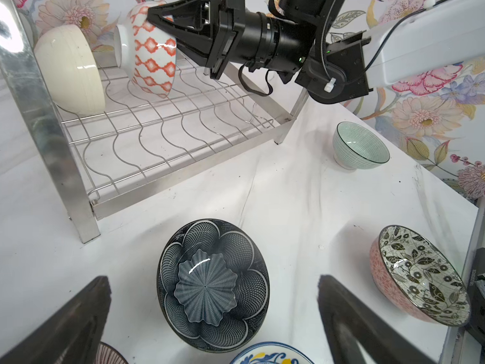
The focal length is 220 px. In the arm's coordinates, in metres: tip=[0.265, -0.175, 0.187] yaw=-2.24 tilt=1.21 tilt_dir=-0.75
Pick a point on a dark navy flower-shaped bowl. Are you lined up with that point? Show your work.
Dark navy flower-shaped bowl: at (212, 269)
Spot straight below the gripper: (181, 332)
Gap right in the picture ≈ 0.035 m
Gap up in the picture ≈ 0.064 m
Picture right, in the arm's axes = (cos(yaw), sin(yaw)) = (cos(-2.24), sin(-2.24)) = (-0.620, -0.784)
Picture up, in the arm's axes = (-sin(yaw), cos(yaw)) = (0.784, -0.620)
Move = gap right · picture right + gap up · picture up = 0.035 · (-0.620, -0.784) + 0.064 · (0.784, -0.620) = (0.028, -0.067) m
Goal = tip + move = (0.265, -0.175) + (0.028, -0.067) = (0.293, -0.242) m
Distance to move = √(0.028² + (-0.067)²) = 0.073 m
Lined up (within 0.02 m)? 0.073 ≥ 0.02, so no
